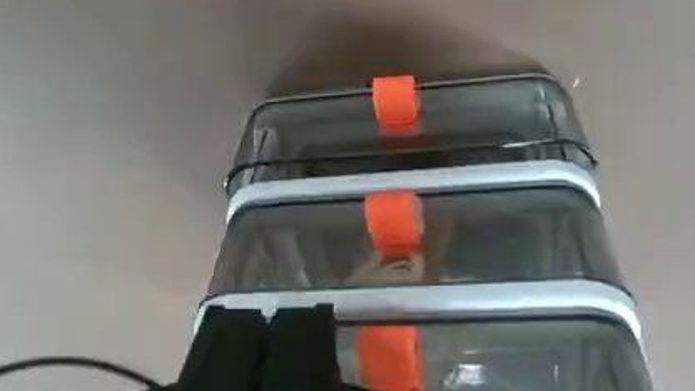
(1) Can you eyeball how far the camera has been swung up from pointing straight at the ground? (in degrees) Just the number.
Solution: 45
